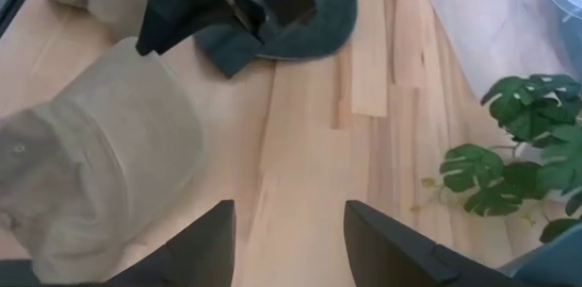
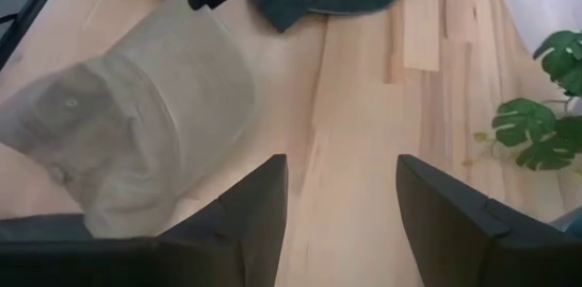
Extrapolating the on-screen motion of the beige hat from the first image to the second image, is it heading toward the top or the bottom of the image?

The top.

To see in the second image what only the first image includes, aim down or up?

Up.

